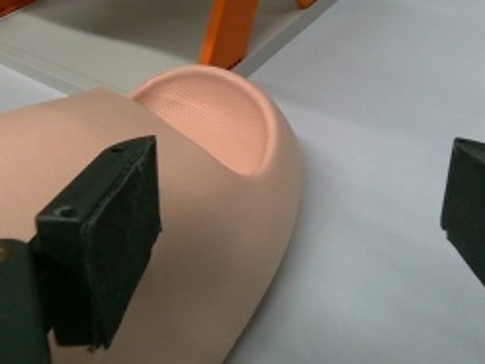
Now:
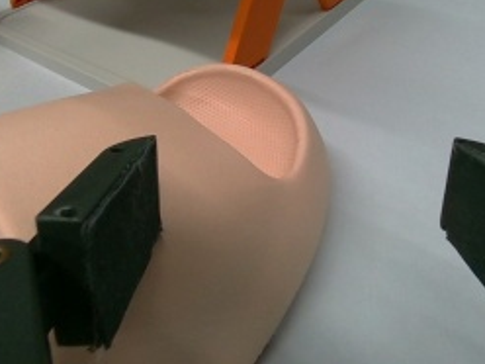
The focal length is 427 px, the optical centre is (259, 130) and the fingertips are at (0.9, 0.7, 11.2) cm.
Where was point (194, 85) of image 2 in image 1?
[169, 87]
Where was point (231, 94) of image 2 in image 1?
[205, 95]
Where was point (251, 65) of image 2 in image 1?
[227, 66]
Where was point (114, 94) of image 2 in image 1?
[83, 99]
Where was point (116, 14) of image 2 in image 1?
[96, 21]
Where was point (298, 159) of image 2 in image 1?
[267, 156]
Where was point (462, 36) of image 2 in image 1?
[441, 29]
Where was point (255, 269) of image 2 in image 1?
[223, 263]
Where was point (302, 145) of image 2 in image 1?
[271, 142]
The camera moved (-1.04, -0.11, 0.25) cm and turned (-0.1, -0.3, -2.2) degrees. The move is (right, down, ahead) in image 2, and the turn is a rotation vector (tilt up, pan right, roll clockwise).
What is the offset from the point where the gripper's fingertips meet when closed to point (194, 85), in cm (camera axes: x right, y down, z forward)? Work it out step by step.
Match in image 1: (169, 87)
Lens distortion: small
Corrected for the turn = (169, 87) rotated by (0.1, 0.3, 2.2) degrees = (173, 83)
Parallax in x = 173 - 194 = -21 px
Pixels from centre = 173 - 259 = -86 px
Depth = (focal length * move right - pixels from centre * move ahead) / parallax = (427 * (-1.04) - (-86) * 0.25) / (-21) = (-444.08 - (-21.5)) / (-21) = -422.58 / (-21) = 20.1 cm
Right of the camera = (x - centre x) * depth / focal length = (194 - 259) * 20.1 / 427 = -3.1 cm
Down from the camera = (y - centre y) * depth / focal length = (85 - 130) * 20.1 / 427 = -2.1 cm
Offset = (right, down, depth) - fingertips = (-3.1, -2.1, 20.1) - (0.9, 0.7, 11.2) = (-4.0, -2.8, 8.9) cm
If I closed now, would that point be between the fingertips? no
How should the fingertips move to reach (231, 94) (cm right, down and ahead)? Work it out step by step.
Match in image 1: (205, 95)
Lens distortion: small
Corrected for the turn = (205, 95) rotated by (0.1, 0.3, 2.2) degrees = (209, 92)
Parallax in x = 209 - 231 = -22 px
Pixels from centre = 209 - 259 = -50 px
Depth = (focal length * move right - pixels from centre * move ahead) / parallax = (427 * (-1.04) - (-50) * 0.25) / (-22) = (-444.08 - (-12.5)) / (-22) = -431.58 / (-22) = 19.6 cm
Right of the camera = (x - centre x) * depth / focal length = (231 - 259) * 19.6 / 427 = -1.3 cm
Down from the camera = (y - centre y) * depth / focal length = (94 - 130) * 19.6 / 427 = -1.7 cm
Offset = (right, down, depth) - fingertips = (-1.3, -1.7, 19.6) - (0.9, 0.7, 11.2) = (-2.2, -2.4, 8.4) cm
If I closed now, would that point be between the fingertips? no
